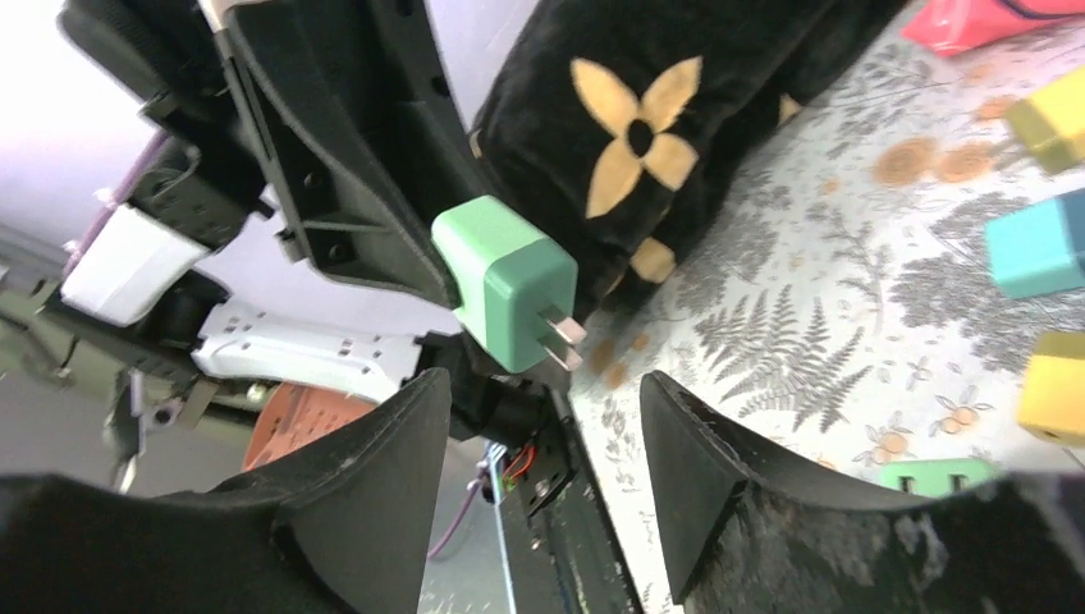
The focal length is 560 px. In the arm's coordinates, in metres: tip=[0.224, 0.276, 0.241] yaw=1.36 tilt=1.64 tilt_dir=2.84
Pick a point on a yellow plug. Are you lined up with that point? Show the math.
Yellow plug: pixel (1045, 118)
Going straight down, the gripper lands at: (950, 586)
Offset right in the picture ≈ 0.157 m
Offset up in the picture ≈ 0.183 m
Picture right, in the arm's axes = (cos(yaw), sin(yaw)) = (cos(1.36), sin(1.36)) = (0.209, 0.978)
Picture up, in the arm's axes = (-sin(yaw), cos(yaw)) = (-0.978, 0.209)
Move = offset right × picture right + offset up × picture up = 0.157 × (0.209, 0.978) + 0.183 × (-0.978, 0.209) = (-0.146, 0.192) m
Goal = tip + move = (0.224, 0.276) + (-0.146, 0.192) = (0.078, 0.468) m
Length of the move = √((-0.146)² + 0.192²) = 0.241 m
Lined up (within 0.02 m)? 0.241 ≥ 0.02, so no
